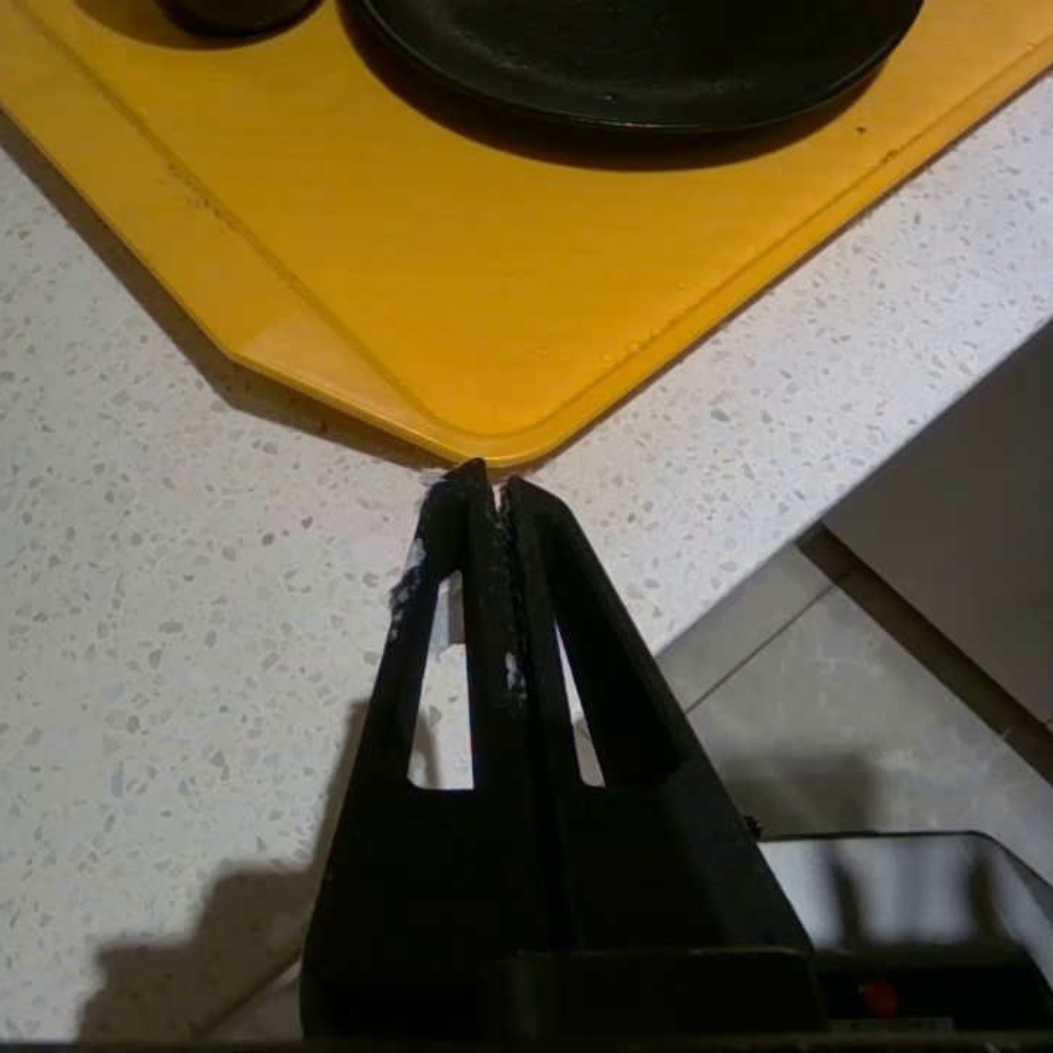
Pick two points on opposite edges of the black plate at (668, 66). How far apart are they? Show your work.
Real span ≈ 15.5 cm
Edges: (414, 66), (878, 66)
Span in the image = 878 − 414 = 464 px
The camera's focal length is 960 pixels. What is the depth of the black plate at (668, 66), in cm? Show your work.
Depth = focal length × real span ÷ span in the image = 960 × 15.5 ÷ 464 = 32.1 cm
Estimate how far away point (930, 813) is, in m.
1.064
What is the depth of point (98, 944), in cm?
22.0
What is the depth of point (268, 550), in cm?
26.2
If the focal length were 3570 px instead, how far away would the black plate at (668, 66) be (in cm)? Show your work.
Depth = focal length × real span ÷ span in the image = 3570 × 15.5 ÷ 464 = 119.3 cm
